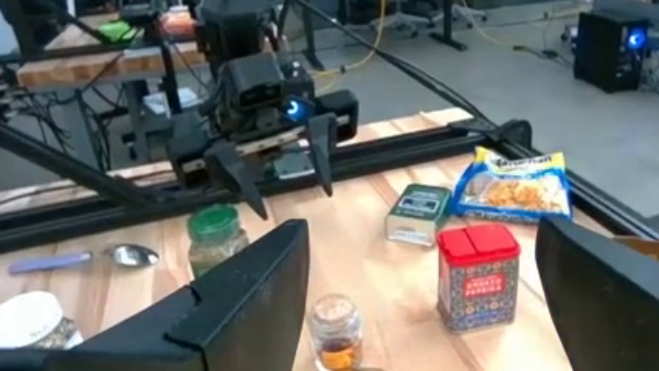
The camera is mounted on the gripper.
Operator: The spot at pixel (352, 48) — depth?
Robot: 467.1 centimetres
Operator: From the viewpoint of this shot, is the green tin at (417, 211) under 40 centimetres away? Yes or no?
Robot: no
Operator: how far is it the spot at pixel (11, 267) to the green tin at (417, 211)
Robot: 46.2 centimetres
Operator: From the camera, how far is the spot at pixel (247, 10)?
Robot: 47.1 centimetres
Operator: distance from camera to the spot at pixel (552, 337)?
Robot: 42.6 centimetres
Operator: Between the spot at pixel (239, 17) and the spot at pixel (11, 267), how much farther out is the latter?
Robot: 14.0 centimetres
